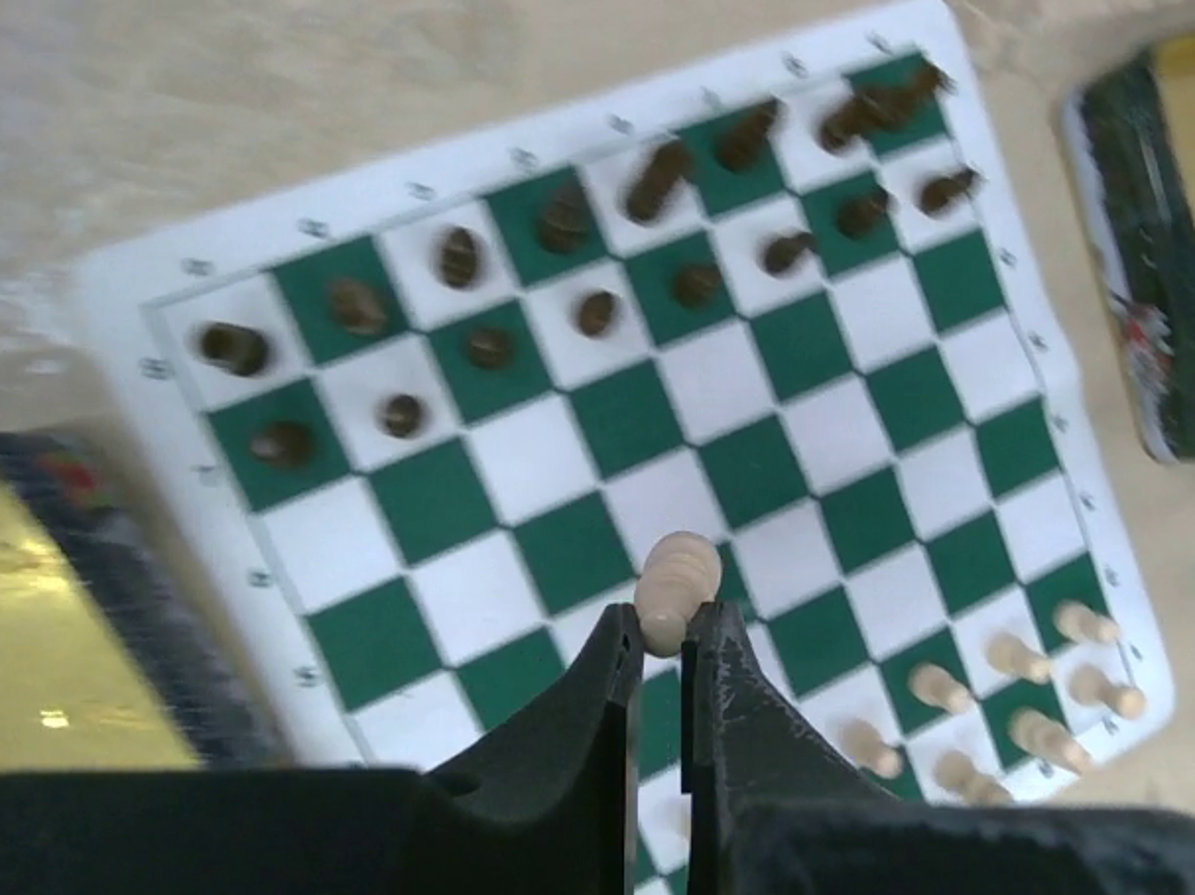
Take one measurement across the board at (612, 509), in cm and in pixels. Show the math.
Physical span ≈ 33.8 cm
Edges: (233, 628), (1075, 366)
Apparent span = √((1075 − 233)² + (628 − 366)²) = 882 px
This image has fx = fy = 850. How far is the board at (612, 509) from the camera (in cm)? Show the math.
Distance from the camera = focal length × physical span ÷ apparent span = 850 × 33.8 ÷ 882 = 32.6 cm
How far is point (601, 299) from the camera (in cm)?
29.7
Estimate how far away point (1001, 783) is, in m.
0.364
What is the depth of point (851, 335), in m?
0.334
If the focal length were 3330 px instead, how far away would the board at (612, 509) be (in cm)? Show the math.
Distance from the camera = focal length × physical span ÷ apparent span = 3330 × 33.8 ÷ 882 = 127.6 cm
